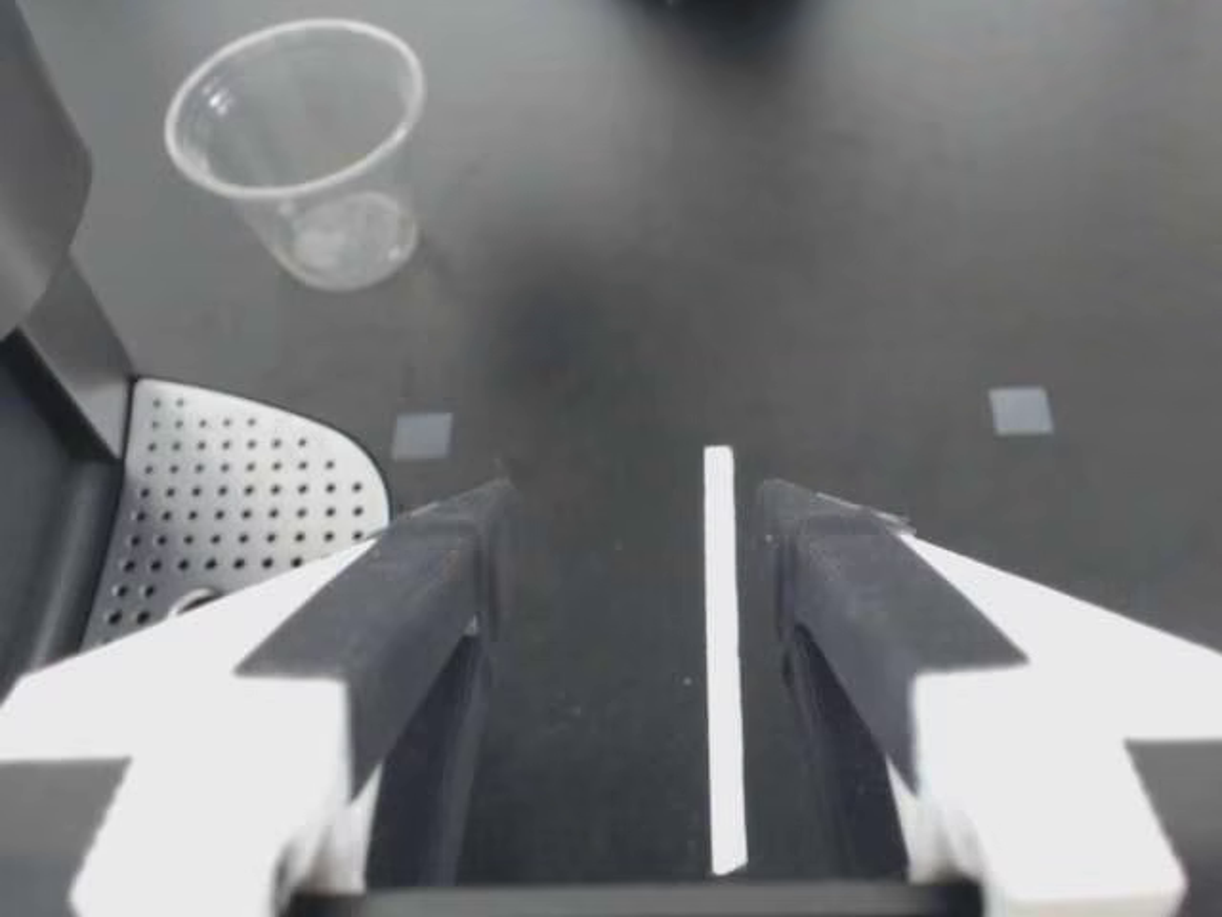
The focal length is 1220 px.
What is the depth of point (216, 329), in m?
0.460
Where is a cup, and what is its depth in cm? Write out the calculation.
Location: (291, 125)
Edges: (166, 147), (406, 157)
Size in the image = sqrt((406 - 166)^2 + (157 - 147)^2) = 240 px
True size ≈ 8.5 cm
Depth = focal length * true size / size in the image = 1220 * 8.5 / 240 = 43.2 cm
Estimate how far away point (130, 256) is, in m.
0.484
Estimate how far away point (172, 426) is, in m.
0.405
